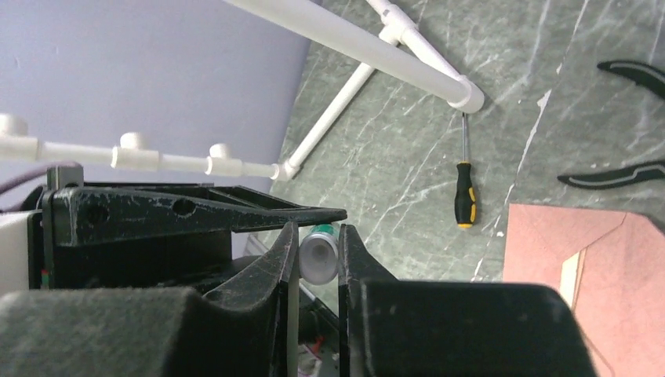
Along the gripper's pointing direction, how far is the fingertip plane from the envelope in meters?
0.093
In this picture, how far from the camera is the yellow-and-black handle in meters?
0.429
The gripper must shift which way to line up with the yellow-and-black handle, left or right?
right
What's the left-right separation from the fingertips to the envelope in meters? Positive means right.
0.263
